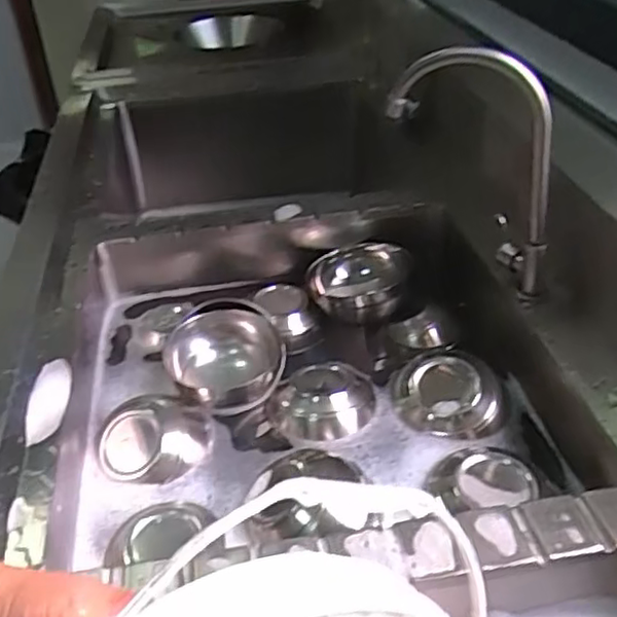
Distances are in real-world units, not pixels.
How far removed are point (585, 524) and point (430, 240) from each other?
56.3 cm

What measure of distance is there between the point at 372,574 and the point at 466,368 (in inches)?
17.02

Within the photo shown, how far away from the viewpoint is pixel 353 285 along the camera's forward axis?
0.998 m

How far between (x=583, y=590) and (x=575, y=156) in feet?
1.528

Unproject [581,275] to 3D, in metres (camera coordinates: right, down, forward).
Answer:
(0.327, -0.041, 0.821)

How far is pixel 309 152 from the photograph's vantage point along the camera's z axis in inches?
66.69

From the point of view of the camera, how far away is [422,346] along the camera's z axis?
900 millimetres

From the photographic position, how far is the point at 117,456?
0.741 metres

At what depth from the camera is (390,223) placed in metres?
1.024

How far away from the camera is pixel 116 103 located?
1.361m

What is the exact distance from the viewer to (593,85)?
1046 millimetres

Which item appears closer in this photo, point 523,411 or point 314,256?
point 523,411

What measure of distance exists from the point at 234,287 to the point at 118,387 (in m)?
0.242

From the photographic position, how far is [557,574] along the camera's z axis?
561 millimetres

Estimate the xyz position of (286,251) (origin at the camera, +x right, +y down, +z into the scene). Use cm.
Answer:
(-3.4, -8.8, 103.1)

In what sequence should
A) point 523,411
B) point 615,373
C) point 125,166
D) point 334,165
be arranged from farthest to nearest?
point 334,165 > point 125,166 > point 615,373 > point 523,411

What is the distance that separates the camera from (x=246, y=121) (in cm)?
154.3

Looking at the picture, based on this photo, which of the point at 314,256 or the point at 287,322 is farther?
the point at 314,256

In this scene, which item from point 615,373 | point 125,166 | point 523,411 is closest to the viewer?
point 523,411

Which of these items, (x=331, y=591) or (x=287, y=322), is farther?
(x=287, y=322)

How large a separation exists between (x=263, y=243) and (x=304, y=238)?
66mm

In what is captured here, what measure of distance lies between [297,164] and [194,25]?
0.516 metres

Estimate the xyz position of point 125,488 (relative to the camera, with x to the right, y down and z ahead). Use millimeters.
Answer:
(-194, 191, 710)
